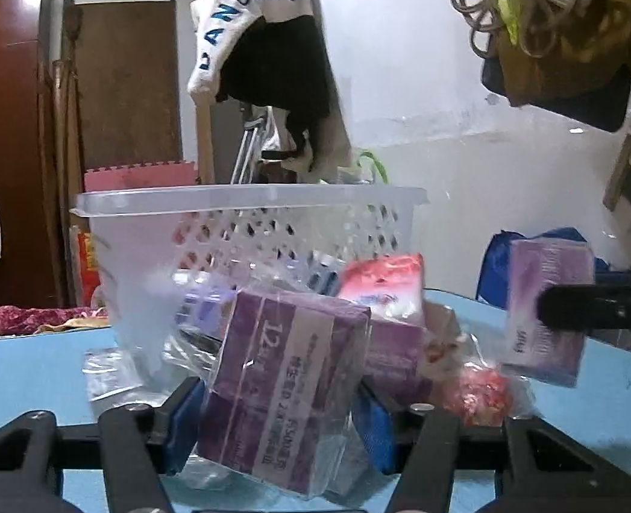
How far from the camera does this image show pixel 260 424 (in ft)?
0.44

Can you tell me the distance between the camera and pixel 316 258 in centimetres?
33.2

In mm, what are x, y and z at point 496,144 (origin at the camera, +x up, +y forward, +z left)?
(239, 885, -386)

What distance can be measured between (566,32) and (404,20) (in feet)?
2.29

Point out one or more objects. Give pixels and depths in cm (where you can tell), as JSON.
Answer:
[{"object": "white basket", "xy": [254, 219], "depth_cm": 29.2}, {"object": "small red bag", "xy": [479, 389], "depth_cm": 21.3}, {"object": "red-and-white pack", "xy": [382, 281], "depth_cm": 26.9}, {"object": "purple pack", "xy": [280, 389], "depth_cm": 13.7}, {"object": "clear bag", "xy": [115, 369]}]

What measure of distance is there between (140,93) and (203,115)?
0.45 meters

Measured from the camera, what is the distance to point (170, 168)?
2.71m

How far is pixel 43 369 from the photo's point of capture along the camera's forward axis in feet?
0.93

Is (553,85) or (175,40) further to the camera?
(175,40)

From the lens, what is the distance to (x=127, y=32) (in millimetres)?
2511

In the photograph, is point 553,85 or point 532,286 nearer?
point 532,286

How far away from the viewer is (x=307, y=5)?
1448 millimetres

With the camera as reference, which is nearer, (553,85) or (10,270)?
(553,85)

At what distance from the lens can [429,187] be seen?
1.10 m

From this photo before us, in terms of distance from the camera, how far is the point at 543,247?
174 mm

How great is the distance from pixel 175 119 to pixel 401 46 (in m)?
2.04

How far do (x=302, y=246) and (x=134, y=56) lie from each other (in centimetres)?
283.5

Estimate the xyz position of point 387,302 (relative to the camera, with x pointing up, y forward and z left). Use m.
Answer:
(-0.026, 0.250, -0.041)
